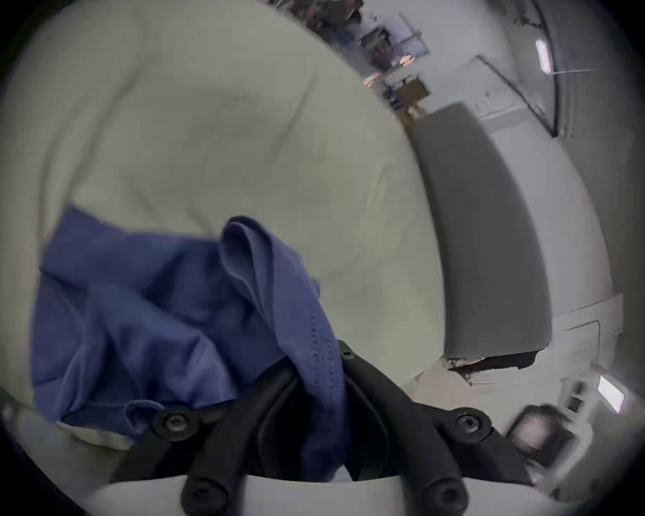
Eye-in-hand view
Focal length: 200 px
| true distance the surface at [217, 150] to the surface at [184, 171] | 2.0 inches. |
| the surface at [271, 156] distance from lens | 9.8 inches. |
| depth at the surface at [164, 215] | 5.6 inches. |
| further back: the surface at [217, 150] or the surface at [449, 151] | The surface at [449, 151]. |
